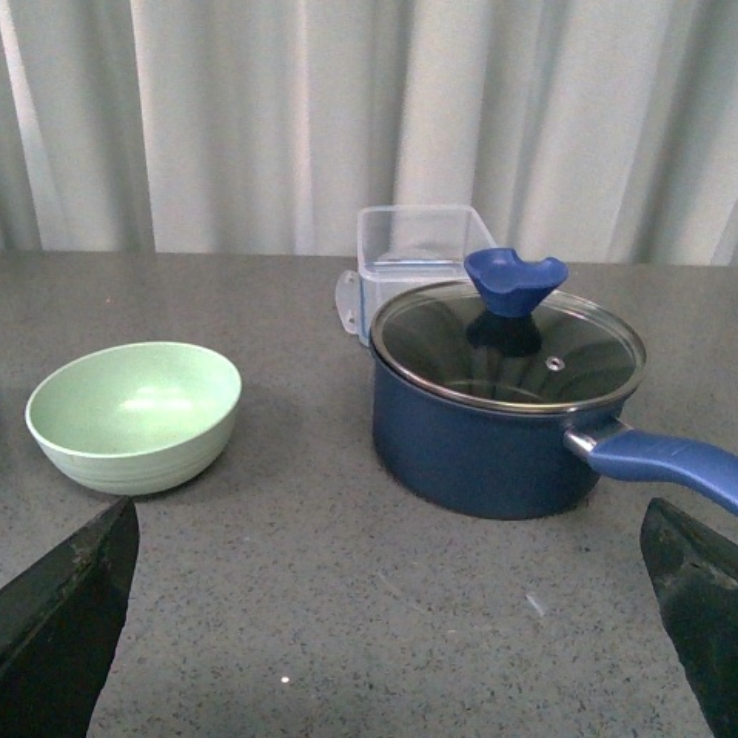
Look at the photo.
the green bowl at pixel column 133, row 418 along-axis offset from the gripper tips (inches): 11.7
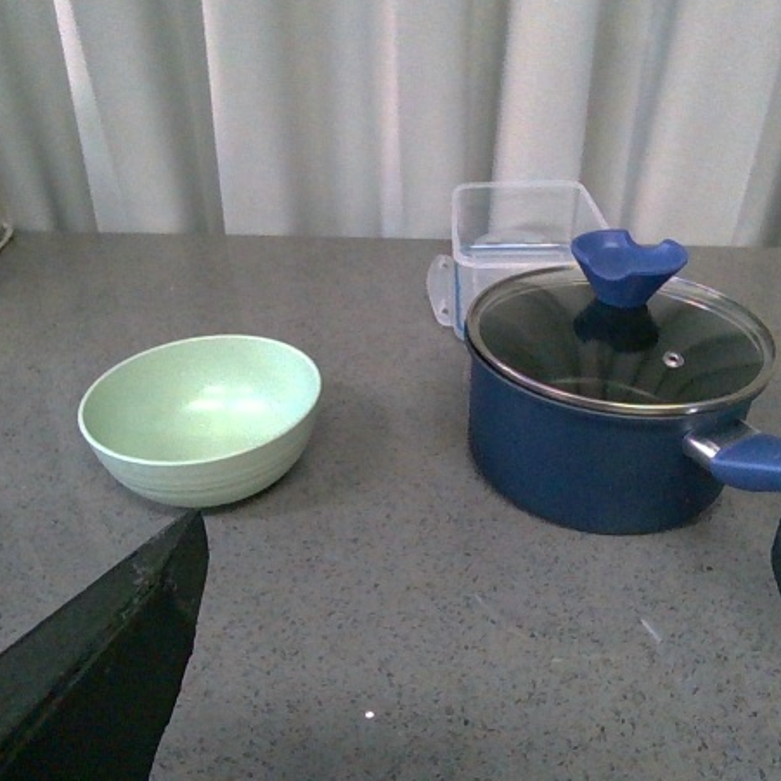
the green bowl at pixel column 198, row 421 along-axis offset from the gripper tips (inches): 11.7
